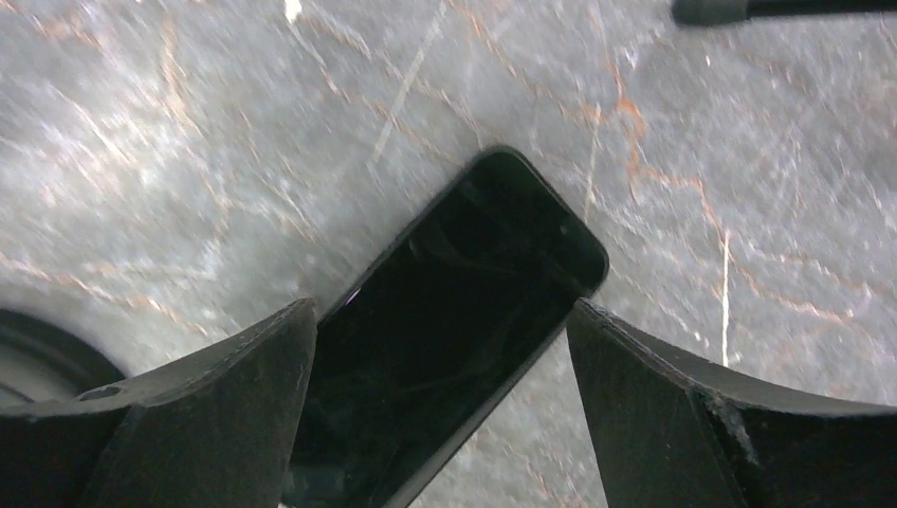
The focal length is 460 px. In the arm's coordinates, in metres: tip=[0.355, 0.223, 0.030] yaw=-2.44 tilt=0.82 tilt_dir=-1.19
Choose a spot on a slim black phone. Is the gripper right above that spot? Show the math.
Slim black phone: pixel (434, 333)
Where the gripper would land: (426, 296)
Error right in the image ≈ 0.003 m
Error up in the image ≈ -0.014 m
Image right, in the arm's axes = (cos(yaw), sin(yaw)) = (cos(-2.44), sin(-2.44)) = (-0.764, -0.645)
Image up, in the arm's axes = (-sin(yaw), cos(yaw)) = (0.645, -0.764)
Move = error right × image right + error up × image up = 0.003 × (-0.764, -0.645) + (-0.014) × (0.645, -0.764) = (-0.011, 0.009) m
Target = tip + move = (0.355, 0.223) + (-0.011, 0.009) = (0.344, 0.232) m
Distance to move = √((-0.011)² + 0.009²) = 0.014 m
Lined up (within 0.02 m)? 0.014 < 0.02, so yes
